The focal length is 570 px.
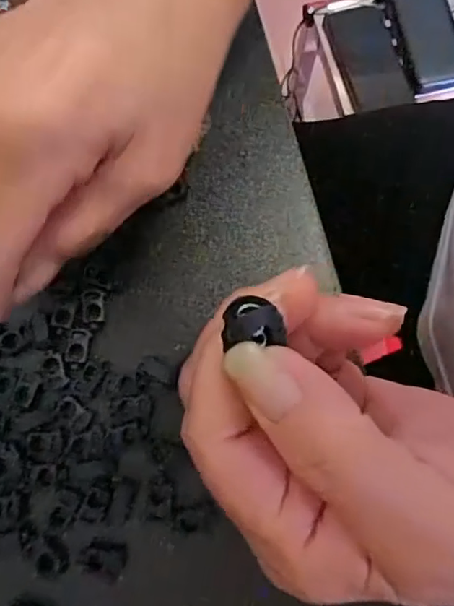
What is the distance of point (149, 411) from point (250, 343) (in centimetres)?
8.7

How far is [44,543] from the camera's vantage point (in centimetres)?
21.4

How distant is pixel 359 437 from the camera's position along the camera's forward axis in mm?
143

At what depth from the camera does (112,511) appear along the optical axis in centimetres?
21.6

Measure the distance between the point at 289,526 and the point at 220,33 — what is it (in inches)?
5.41

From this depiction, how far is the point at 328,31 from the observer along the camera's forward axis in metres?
0.719

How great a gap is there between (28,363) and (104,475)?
0.051 meters

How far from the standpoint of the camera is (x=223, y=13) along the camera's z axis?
161mm

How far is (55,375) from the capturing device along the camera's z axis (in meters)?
0.221

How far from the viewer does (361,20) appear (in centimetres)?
72.7

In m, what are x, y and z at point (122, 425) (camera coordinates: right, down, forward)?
(-0.040, 0.044, 0.219)

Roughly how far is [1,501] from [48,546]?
0.077 feet

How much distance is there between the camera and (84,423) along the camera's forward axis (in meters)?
0.219

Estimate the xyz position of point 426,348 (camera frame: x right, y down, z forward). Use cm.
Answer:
(12.5, 2.6, 37.4)

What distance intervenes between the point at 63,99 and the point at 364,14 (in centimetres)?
71.6

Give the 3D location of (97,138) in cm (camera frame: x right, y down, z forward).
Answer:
(-3.5, -4.4, 14.6)

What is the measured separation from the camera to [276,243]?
0.237 metres
